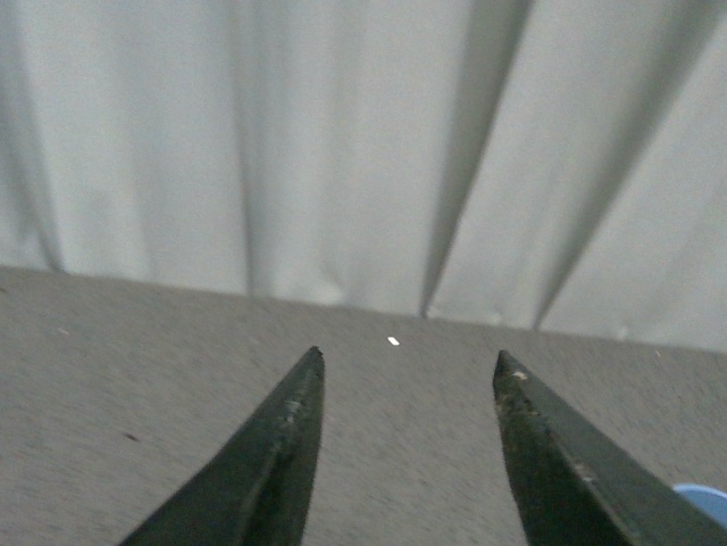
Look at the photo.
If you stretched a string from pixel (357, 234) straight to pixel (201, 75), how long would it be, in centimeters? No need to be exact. 19 cm
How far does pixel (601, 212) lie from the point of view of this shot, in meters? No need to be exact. 0.41 m
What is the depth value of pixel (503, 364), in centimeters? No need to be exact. 10 cm
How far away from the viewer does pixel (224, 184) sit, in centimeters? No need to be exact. 42 cm
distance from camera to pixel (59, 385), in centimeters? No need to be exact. 36 cm
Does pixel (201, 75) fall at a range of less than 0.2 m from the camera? No
